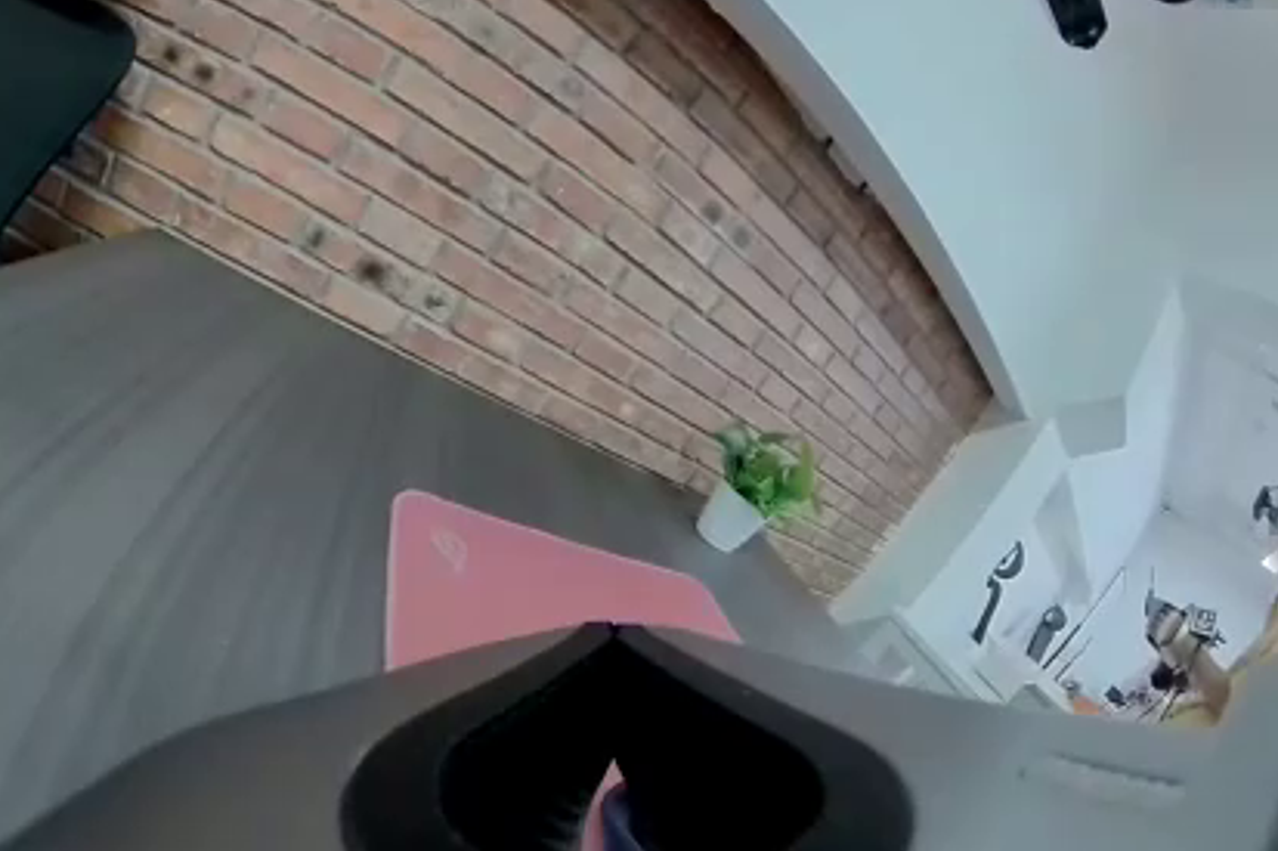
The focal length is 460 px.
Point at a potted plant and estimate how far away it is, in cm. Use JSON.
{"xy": [772, 468], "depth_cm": 73.4}
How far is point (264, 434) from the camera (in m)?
0.33
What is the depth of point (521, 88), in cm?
55.3
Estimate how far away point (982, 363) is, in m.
1.02
